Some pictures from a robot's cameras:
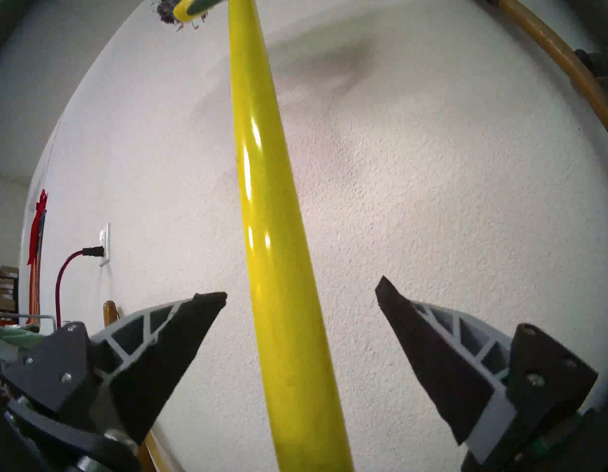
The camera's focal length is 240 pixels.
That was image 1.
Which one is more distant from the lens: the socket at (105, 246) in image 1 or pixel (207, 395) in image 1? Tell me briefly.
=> The socket at (105, 246) in image 1.
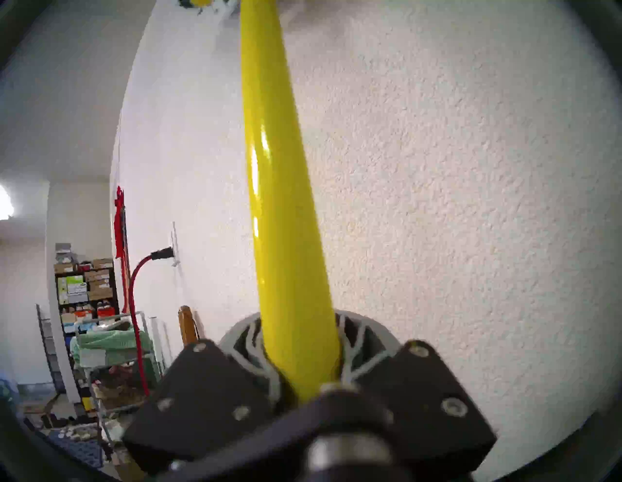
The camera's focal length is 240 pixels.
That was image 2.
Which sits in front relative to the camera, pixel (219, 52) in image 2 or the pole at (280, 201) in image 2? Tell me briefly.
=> The pole at (280, 201) in image 2, it seems.
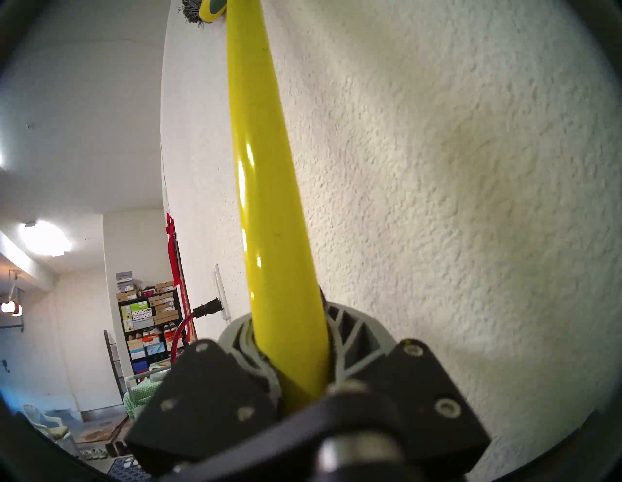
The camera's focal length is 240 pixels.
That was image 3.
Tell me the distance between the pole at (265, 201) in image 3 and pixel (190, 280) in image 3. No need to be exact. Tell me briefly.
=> Looks like 1131 mm.
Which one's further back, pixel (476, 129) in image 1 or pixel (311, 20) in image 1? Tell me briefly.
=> It would be pixel (311, 20) in image 1.
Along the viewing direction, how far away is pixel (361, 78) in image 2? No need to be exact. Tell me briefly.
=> Estimated at 213 mm.
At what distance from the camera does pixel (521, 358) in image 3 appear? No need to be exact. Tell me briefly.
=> It's 72 mm away.
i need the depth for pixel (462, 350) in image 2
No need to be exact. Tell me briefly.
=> Roughly 163 mm from the viewpoint.
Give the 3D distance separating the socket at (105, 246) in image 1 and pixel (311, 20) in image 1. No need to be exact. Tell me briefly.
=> About 760 mm.
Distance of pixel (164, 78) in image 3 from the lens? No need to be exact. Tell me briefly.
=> 1454 mm.
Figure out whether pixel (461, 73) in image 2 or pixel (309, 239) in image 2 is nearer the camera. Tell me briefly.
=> Should be pixel (309, 239) in image 2.
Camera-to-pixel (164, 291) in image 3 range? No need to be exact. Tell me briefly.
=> It's 2823 mm away.
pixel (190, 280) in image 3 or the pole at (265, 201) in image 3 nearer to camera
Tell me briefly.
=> The pole at (265, 201) in image 3, I think.
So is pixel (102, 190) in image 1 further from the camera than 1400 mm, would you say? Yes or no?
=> no
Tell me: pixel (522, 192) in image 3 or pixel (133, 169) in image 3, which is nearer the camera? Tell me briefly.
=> Should be pixel (522, 192) in image 3.
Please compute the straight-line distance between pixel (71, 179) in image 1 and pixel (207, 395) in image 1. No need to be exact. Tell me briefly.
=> About 1254 mm apart.
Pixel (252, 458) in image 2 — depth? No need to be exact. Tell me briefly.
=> 40 mm.
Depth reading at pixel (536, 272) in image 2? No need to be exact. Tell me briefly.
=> Maybe 129 mm.
